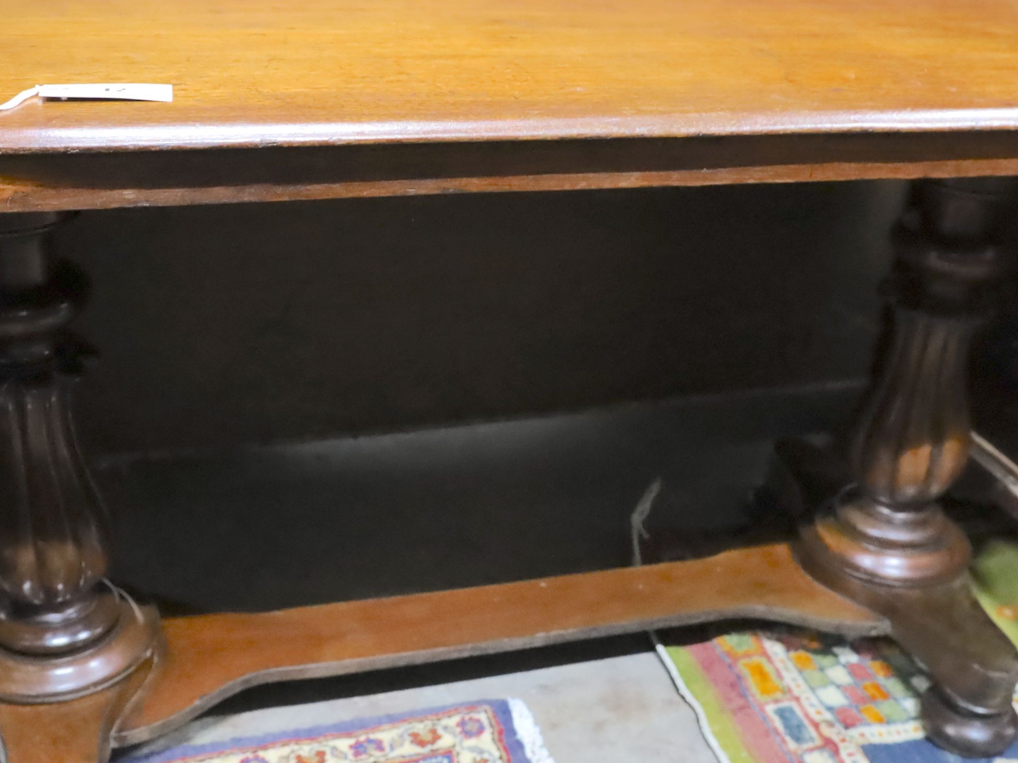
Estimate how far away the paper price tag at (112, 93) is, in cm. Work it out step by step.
Opposite edges: (38, 90), (172, 92)
Physical span ≈ 9.2 cm
Apparent span = √((172 - 38)² + (92 - 90)²) = 134 px
Focal length ≈ 1210 px
Distance from the camera = focal length × physical span / apparent span = 1210 × 9.2 / 134 = 83.1 cm
